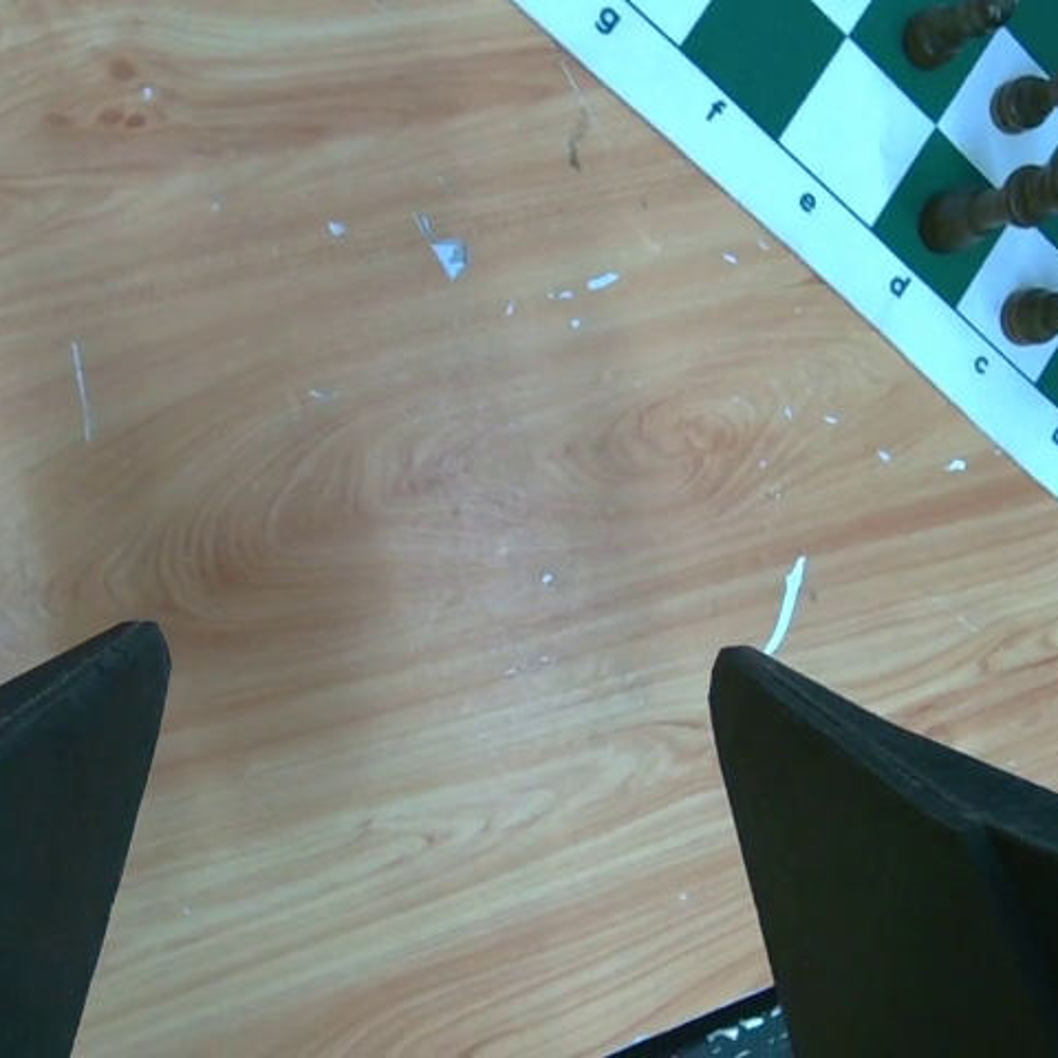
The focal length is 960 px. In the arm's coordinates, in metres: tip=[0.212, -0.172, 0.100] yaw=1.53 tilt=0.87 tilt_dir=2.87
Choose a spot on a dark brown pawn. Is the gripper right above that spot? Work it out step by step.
Dark brown pawn: pixel (1028, 98)
Spot straight below the gripper: (339, 598)
Gap right in the image ≈ 0.192 m
Gap up in the image ≈ 0.143 m
Image right, in the arm's axes = (cos(yaw), sin(yaw)) = (cos(1.53), sin(1.53)) = (0.041, 0.999)
Image up, in the arm's axes = (-sin(yaw), cos(yaw)) = (-0.999, 0.041)
Move = gap right * image right + gap up * image up = 0.192 * (0.041, 0.999) + 0.143 * (-0.999, 0.041) = (-0.135, 0.198) m
Goal = tip + move = (0.212, -0.172) + (-0.135, 0.198) = (0.077, 0.026) m
Distance to move = sqrt((-0.135)^2 + 0.198^2) = 0.240 m
Lined up (within 0.02 m)? 0.240 >= 0.02, so no
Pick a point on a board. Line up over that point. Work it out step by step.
Board: pixel (774, 82)
Spot straight below the gripper: (339, 598)
Gap right in the image ≈ 0.115 m
Gap up in the image ≈ 0.141 m
Image right, in the arm's axes = (cos(yaw), sin(yaw)) = (cos(1.53), sin(1.53)) = (0.041, 0.999)
Image up, in the arm's axes = (-sin(yaw), cos(yaw)) = (-0.999, 0.041)
Move = gap right * image right + gap up * image up = 0.115 * (0.041, 0.999) + 0.141 * (-0.999, 0.041) = (-0.136, 0.121) m
Goal = tip + move = (0.212, -0.172) + (-0.136, 0.121) = (0.076, -0.051) m
Distance to move = sqrt((-0.136)^2 + 0.121^2) = 0.182 m
Lined up before moving (within 0.02 m)? 0.182 >= 0.02, so no
